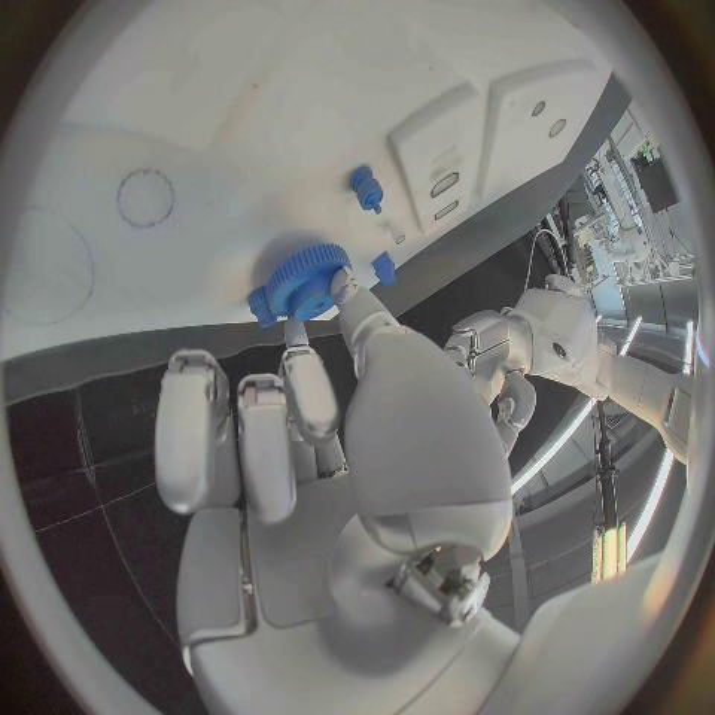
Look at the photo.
How far is point (183,264) from where the picture was taken? (in cm)
Maybe 8.0 cm.
In this photo, does point (444,201) lie less than 7.2 cm from the point the shot was taken from?
No
what depth is point (279,236) at
(in cm)
I'd say 10.8 cm.
Determine the distance from point (183,264) to point (298,178). (in cm)
I get 7.0 cm.
Could you work out the distance between point (492,362) and point (453,209)? (in cm)
My estimate is 13.3 cm.
Please tell me whether point (453,209) or point (388,133) is farther from the camera.
Point (453,209) lies farther out.
Measure point (444,201) to point (279,236), straight line. (in cm)
12.9 cm or so.
